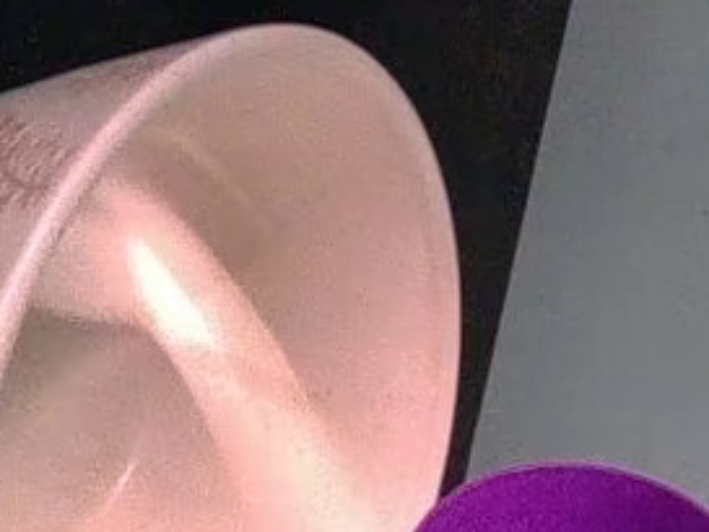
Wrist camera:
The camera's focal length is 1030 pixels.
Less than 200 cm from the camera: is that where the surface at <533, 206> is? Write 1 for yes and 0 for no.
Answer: 1
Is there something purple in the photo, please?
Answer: Yes, there is.
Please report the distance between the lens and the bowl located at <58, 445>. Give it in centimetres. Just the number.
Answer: 22.3
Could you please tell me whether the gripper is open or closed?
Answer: Can't tell; no gripper is clearly visible.
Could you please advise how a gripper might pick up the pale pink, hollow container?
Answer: Gently pinch its thin rim.
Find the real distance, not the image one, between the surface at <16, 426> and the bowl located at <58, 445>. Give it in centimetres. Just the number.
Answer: 1.3
